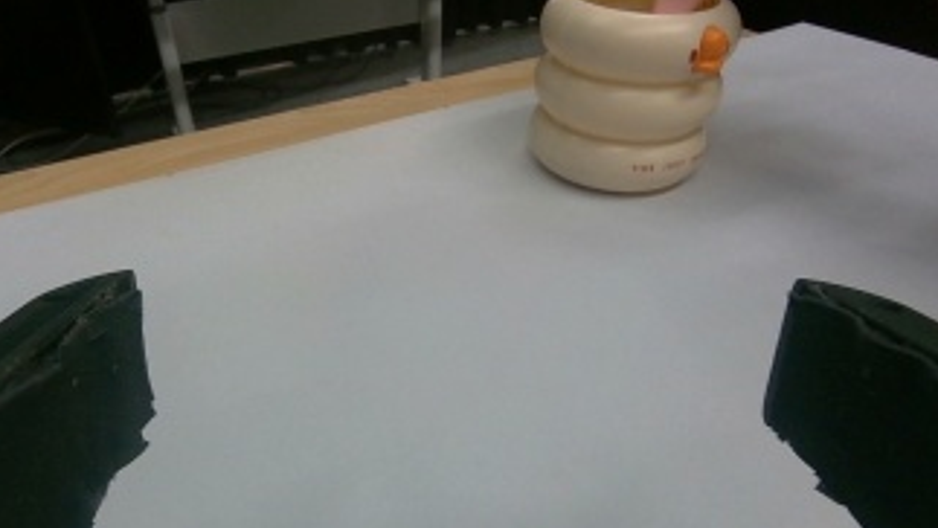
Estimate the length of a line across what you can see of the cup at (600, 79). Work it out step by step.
True size ≈ 9.4 cm
Edge pixels: (539, 66), (715, 104)
Size in the image = √((715 − 539)² + (104 − 66)²) = 180 px
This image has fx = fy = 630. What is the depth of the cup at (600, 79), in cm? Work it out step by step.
Distance from the camera = focal length × true size ÷ size in the image = 630 × 9.4 ÷ 180 = 32.9 cm
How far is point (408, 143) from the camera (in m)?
0.419
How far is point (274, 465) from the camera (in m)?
0.224
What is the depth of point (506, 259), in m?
0.316
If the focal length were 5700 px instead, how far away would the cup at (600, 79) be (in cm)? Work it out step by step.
Distance from the camera = focal length × true size ÷ size in the image = 5700 × 9.4 ÷ 180 = 297.7 cm
